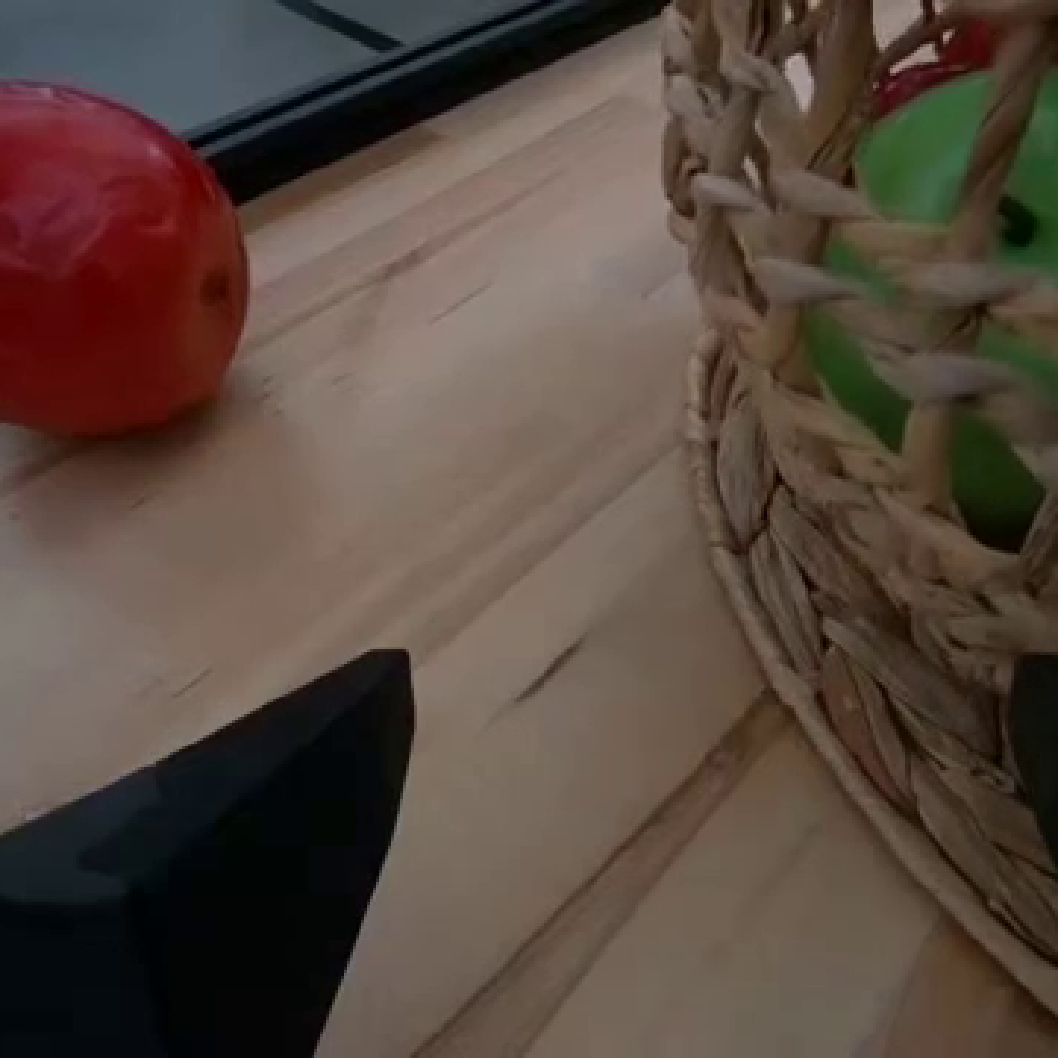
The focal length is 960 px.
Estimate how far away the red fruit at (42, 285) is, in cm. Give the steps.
Real size ≈ 7.3 cm
Edge pixels: (12, 423), (84, 96)
Size in the image = √((84 - 12)² + (423 - 96)²) = 335 px
Depth = focal length × real size / size in the image = 960 × 7.3 / 335 = 20.9 cm
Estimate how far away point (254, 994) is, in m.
0.072
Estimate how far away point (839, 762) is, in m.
0.184
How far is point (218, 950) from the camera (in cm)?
6.7
